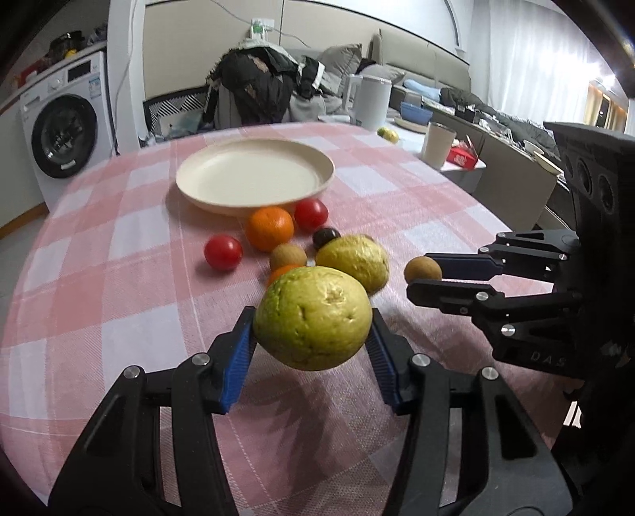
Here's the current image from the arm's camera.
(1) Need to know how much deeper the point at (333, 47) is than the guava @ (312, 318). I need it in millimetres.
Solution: about 1214 mm
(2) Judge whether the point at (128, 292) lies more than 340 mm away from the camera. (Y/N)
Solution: N
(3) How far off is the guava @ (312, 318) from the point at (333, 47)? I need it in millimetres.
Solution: about 1915 mm
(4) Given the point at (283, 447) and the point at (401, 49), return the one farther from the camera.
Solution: the point at (401, 49)
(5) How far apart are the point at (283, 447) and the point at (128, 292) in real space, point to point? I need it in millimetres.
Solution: about 172 mm
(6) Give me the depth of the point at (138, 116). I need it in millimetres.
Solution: about 1075 mm
